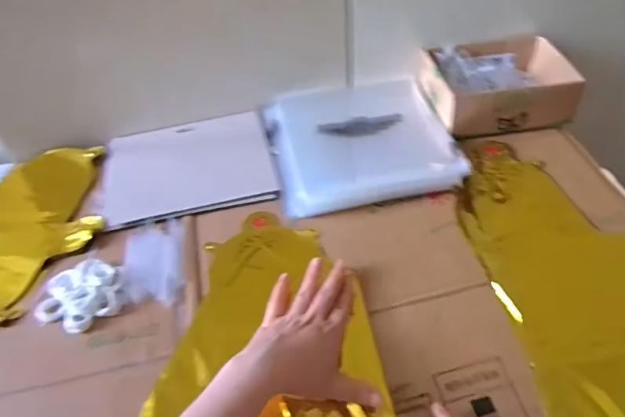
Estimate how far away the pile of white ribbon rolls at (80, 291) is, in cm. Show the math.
Edges: (33, 316), (121, 271)
Actual size ≈ 9.7 cm
Apparent size = √((121 - 33)² + (316 - 271)²) = 99 px
Focal length ≈ 530 px
Depth = focal length · actual size / apparent size = 530 · 9.7 / 99 = 51.9 cm
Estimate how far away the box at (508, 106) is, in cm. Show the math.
Edges: (428, 96), (582, 75)
Actual size ≈ 21.3 cm
Apparent size = √((582 - 428)² + (96 - 75)²) = 155 px
Depth = focal length · actual size / apparent size = 530 · 21.3 / 155 = 72.8 cm
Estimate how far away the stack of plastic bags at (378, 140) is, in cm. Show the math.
Edges: (280, 195), (467, 158)
Actual size ≈ 24.7 cm
Apparent size = √((467 - 280)² + (195 - 158)²) = 191 px
Depth = focal length · actual size / apparent size = 530 · 24.7 / 191 = 68.5 cm
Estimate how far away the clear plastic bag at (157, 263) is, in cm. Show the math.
Edges: (168, 220), (168, 307)
Actual size ≈ 9.2 cm
Apparent size = 307 - 220 = 87 px
Depth = focal length · actual size / apparent size = 530 · 9.2 / 87 = 56.0 cm
